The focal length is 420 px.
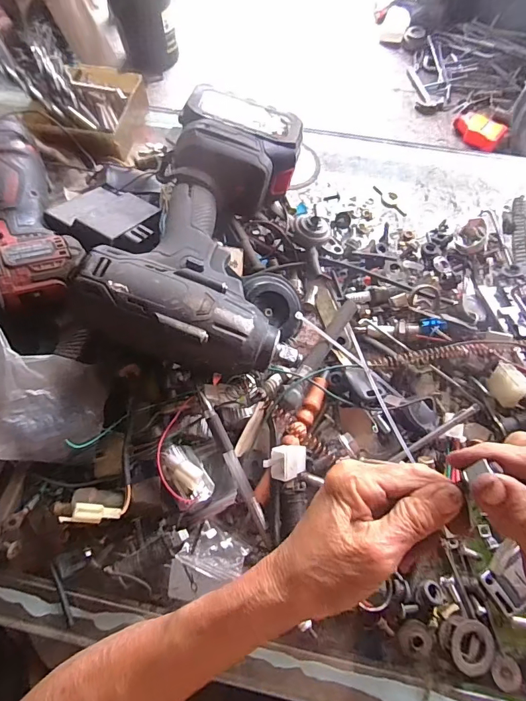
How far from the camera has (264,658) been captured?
0.989 ft

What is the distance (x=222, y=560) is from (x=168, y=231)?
26.0cm

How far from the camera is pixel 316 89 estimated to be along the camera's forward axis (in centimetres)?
215.1

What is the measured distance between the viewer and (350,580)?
21.8cm

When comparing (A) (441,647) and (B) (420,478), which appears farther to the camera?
(A) (441,647)

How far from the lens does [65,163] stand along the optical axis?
17.99 inches

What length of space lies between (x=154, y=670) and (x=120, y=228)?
32.2 centimetres

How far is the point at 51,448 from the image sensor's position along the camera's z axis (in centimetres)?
30.8

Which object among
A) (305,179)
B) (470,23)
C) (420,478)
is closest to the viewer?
(420,478)

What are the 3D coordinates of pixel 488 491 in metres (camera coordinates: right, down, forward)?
(0.113, 0.070, 0.211)

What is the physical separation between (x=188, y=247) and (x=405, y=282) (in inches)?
8.44

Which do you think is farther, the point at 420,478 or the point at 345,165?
the point at 345,165

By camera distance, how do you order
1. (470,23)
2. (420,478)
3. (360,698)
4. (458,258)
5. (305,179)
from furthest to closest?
(470,23) → (305,179) → (458,258) → (360,698) → (420,478)

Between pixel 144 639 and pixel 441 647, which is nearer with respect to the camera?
pixel 144 639

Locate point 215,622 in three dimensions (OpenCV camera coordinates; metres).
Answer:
(-0.027, 0.156, 0.242)

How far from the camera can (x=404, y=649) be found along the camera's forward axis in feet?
0.965

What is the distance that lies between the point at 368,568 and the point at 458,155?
0.463m

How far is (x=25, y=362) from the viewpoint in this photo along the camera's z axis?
297 mm

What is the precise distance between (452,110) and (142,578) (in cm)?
233.6

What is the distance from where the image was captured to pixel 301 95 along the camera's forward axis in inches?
83.93

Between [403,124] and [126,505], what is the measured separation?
87.13 inches

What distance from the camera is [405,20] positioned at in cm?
223.4

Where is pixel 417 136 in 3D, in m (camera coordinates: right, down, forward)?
(0.717, -0.997, 1.966)
